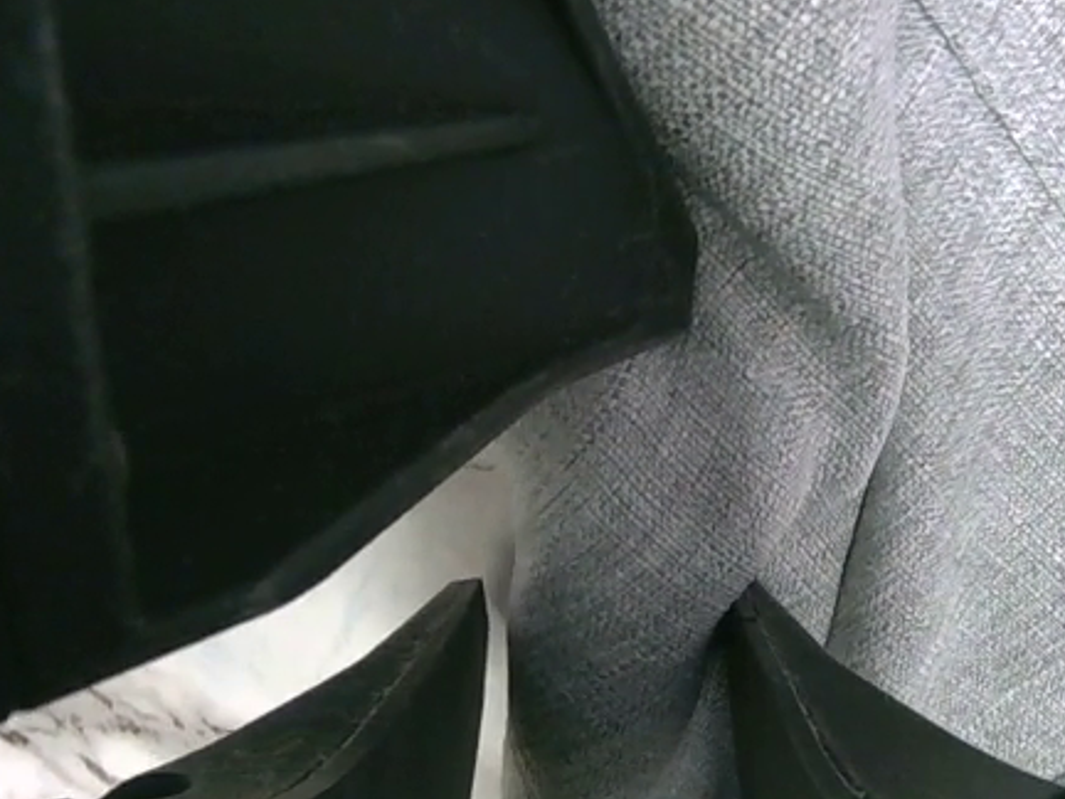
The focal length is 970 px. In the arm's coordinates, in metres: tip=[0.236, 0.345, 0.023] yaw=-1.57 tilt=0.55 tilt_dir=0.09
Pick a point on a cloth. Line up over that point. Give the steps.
Cloth: pixel (1009, 398)
Going straight down, the gripper lands at: (605, 606)
Error right in the image ≈ 0.060 m
Error up in the image ≈ 0.031 m
Image right, in the arm's axes = (cos(yaw), sin(yaw)) = (cos(-1.57), sin(-1.57)) = (0.001, -1.000)
Image up, in the arm's axes = (-sin(yaw), cos(yaw)) = (1.000, 0.001)
Move = error right × image right + error up × image up = 0.060 × (0.001, -1.000) + 0.031 × (1.000, 0.001) = (0.031, -0.060) m
New position = tip + move = (0.236, 0.345) + (0.031, -0.060) = (0.267, 0.285) m
Distance to move = √(0.031² + (-0.060)²) = 0.068 m
Already lined up (within 0.02 m)? 0.068 ≥ 0.02, so no
